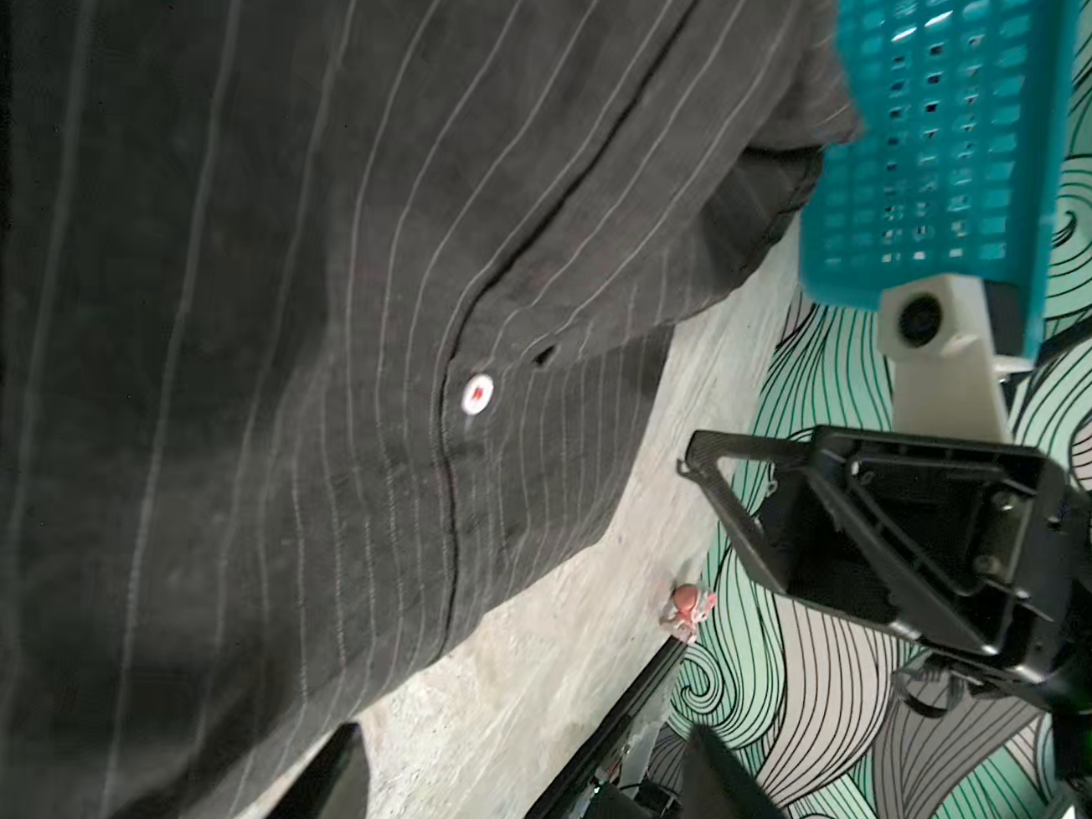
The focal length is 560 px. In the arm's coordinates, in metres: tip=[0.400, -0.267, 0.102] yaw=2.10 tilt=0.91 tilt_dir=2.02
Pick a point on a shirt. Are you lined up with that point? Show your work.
Shirt: pixel (270, 177)
Spot straight below the gripper: (319, 587)
Gap right in the image: about 0.000 m
Gap up in the image: about 0.079 m
Image right, in the arm's axes = (cos(yaw), sin(yaw)) = (cos(2.10), sin(2.10)) = (-0.505, 0.863)
Image up, in the arm's axes = (-sin(yaw), cos(yaw)) = (-0.863, -0.505)
Move = gap right * image right + gap up * image up = 0.000 * (-0.505, 0.863) + 0.079 * (-0.863, -0.505) = (-0.068, -0.040) m
Goal = tip + move = (0.400, -0.267) + (-0.068, -0.040) = (0.332, -0.307) m
Distance to move = sqrt((-0.068)^2 + (-0.040)^2) = 0.079 m
Lined up (within 0.02 m)? 0.079 >= 0.02, so no
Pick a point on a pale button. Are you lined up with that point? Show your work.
Pale button: pixel (477, 394)
Spot straight below the gripper: (319, 587)
Gap right in the image: about 0.054 m
Gap up in the image: about 0.022 m
Image right, in the arm's axes = (cos(yaw), sin(yaw)) = (cos(2.10), sin(2.10)) = (-0.505, 0.863)
Image up, in the arm's axes = (-sin(yaw), cos(yaw)) = (-0.863, -0.505)
Move = gap right * image right + gap up * image up = 0.054 * (-0.505, 0.863) + 0.022 * (-0.863, -0.505) = (-0.046, 0.035) m
Goal = tip + move = (0.400, -0.267) + (-0.046, 0.035) = (0.354, -0.232) m
Distance to move = sqrt((-0.046)^2 + 0.035^2) = 0.058 m
Lined up (within 0.02 m)? 0.058 >= 0.02, so no
